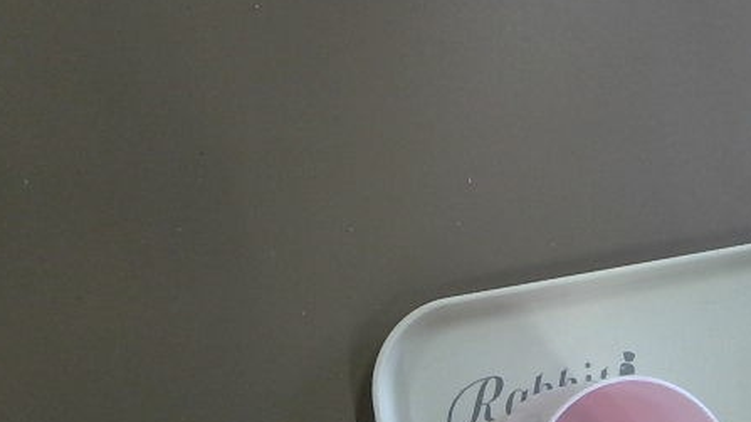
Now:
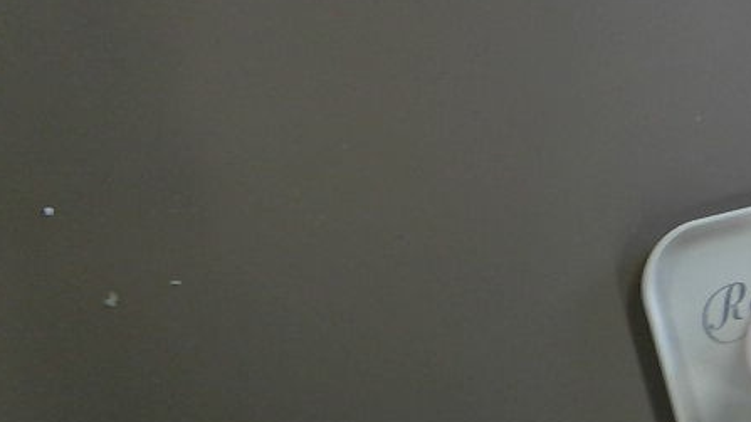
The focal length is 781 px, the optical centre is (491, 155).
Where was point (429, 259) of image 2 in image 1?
[103, 328]
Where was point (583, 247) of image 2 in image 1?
[307, 324]
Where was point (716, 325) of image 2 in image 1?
out of view
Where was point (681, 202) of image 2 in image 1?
[435, 276]
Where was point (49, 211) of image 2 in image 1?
out of view
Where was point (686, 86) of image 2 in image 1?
[454, 141]
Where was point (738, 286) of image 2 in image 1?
[494, 381]
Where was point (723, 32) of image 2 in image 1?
[503, 84]
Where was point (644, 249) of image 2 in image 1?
[383, 330]
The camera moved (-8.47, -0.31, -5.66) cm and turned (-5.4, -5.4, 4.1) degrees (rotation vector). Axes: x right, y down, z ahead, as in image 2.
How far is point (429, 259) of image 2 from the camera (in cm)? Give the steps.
Match in image 1: (103, 328)
Lens distortion: small
With the camera's turn undone = (103, 328) rotated by (5.4, 5.4, -4.1) degrees = (206, 270)
Parallax in x = 206 − 429 = -223 px
Pixels from centre = 206 − 491 = -285 px
Depth = (focal length × move right − pixels from centre × move ahead) / parallax = (781 × (-8.47) − (-285) × (-5.66)) / (-223) = (-6615.07 − 1613.1) / (-223) = -8228.17 / (-223) = 36.9 cm
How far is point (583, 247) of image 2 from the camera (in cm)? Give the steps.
Match in image 1: (307, 324)
Lens distortion: small
With the camera's turn undone = (307, 324) rotated by (5.4, 5.4, -4.1) degrees = (395, 256)
Parallax in x = 395 − 583 = -188 px
Pixels from centre = 395 − 491 = -96 px
Depth = (focal length × move right − pixels from centre × move ahead) / parallax = (781 × (-8.47) − (-96) × (-5.66)) / (-188) = (-6615.07 − 543.36) / (-188) = -7158.43 / (-188) = 38.1 cm
